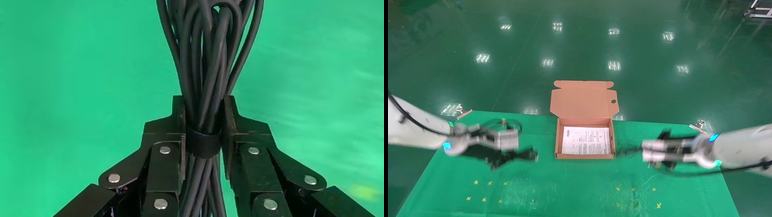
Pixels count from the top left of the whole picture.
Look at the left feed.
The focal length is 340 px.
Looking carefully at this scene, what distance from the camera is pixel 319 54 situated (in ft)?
0.87

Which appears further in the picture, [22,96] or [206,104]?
[22,96]

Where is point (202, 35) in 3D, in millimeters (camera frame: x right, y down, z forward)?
(5, -31, 143)

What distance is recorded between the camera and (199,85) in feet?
0.49

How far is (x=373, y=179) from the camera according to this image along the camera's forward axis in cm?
27.4

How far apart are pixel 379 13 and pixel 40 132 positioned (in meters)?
0.28

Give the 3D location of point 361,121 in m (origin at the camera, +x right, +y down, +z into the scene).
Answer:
(0.132, 0.010, 0.267)

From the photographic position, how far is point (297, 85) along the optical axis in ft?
0.90

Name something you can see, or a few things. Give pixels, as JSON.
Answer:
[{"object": "data cable", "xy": [209, 12]}]

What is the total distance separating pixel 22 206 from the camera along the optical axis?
0.31 meters

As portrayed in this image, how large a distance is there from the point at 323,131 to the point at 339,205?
189 millimetres

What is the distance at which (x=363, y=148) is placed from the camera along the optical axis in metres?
0.27

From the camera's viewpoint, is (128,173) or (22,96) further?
(22,96)

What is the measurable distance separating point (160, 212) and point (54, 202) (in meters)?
0.24

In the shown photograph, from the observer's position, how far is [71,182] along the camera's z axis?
29.5 centimetres

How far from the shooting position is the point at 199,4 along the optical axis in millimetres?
135

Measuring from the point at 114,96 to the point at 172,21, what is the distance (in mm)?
138

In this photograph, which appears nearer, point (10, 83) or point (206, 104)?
point (206, 104)
